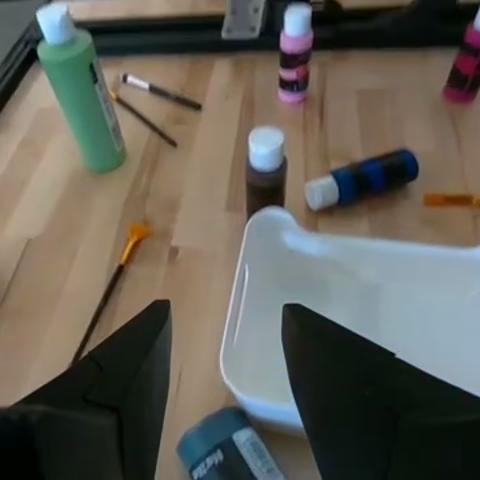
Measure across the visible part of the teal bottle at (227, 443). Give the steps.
Actual span ≈ 5.1 cm
Edge pixels: (178, 443), (263, 443)
Span in the image = 263 - 178 = 85 px
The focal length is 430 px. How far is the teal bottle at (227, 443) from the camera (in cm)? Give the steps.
Distance = focal length · actual span / span in the image = 430 · 5.1 / 85 = 25.8 cm
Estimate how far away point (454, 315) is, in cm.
31.7
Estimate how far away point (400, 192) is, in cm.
40.1
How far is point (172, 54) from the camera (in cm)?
59.1
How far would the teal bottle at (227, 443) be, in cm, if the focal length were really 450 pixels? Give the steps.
Distance = focal length · actual span / span in the image = 450 · 5.1 / 85 = 27.0 cm
